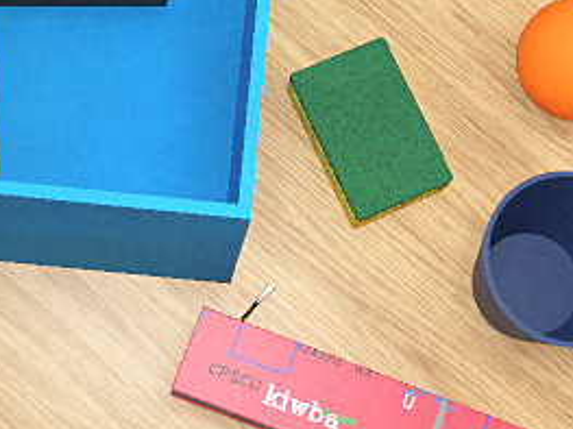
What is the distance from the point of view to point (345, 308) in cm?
74.9

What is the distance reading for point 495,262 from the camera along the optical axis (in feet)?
2.488

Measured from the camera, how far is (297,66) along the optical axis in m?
0.777

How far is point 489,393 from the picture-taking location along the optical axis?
0.746m

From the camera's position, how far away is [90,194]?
22.67 inches

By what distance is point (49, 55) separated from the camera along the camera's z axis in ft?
2.496

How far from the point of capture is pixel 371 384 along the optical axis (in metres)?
0.703

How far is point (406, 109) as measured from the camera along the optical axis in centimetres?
74.9
